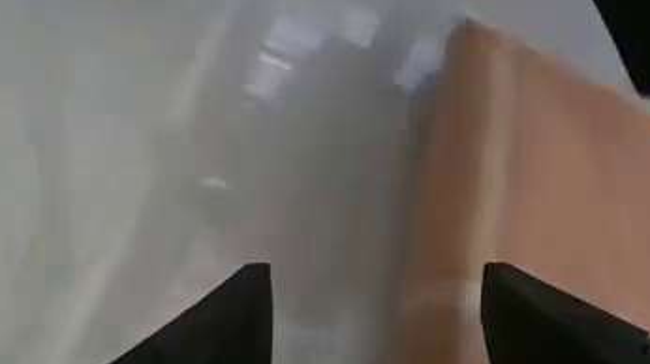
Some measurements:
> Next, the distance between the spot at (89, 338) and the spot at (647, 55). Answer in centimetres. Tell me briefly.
It's about 11.6 centimetres.
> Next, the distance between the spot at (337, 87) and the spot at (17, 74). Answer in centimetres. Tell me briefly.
It's about 8.4 centimetres.
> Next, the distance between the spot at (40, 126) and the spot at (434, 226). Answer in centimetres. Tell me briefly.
It's about 9.7 centimetres.
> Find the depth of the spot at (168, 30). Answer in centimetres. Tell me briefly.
17.0 centimetres from the camera.
